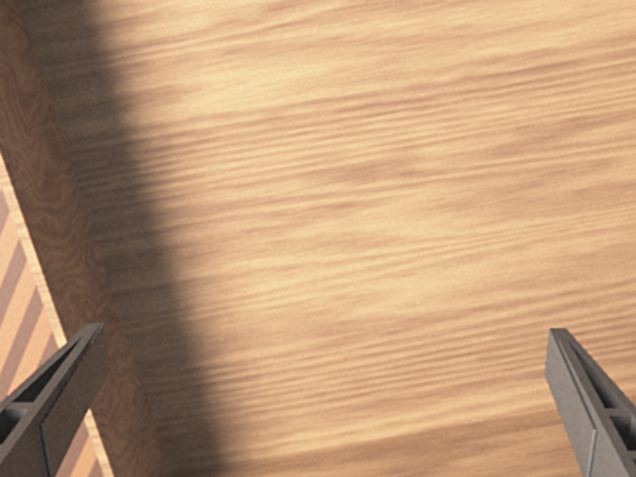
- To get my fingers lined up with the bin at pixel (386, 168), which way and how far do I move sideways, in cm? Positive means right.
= 1.7
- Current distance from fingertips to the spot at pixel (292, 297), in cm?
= 16.4
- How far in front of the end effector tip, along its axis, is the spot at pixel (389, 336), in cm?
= 14.6
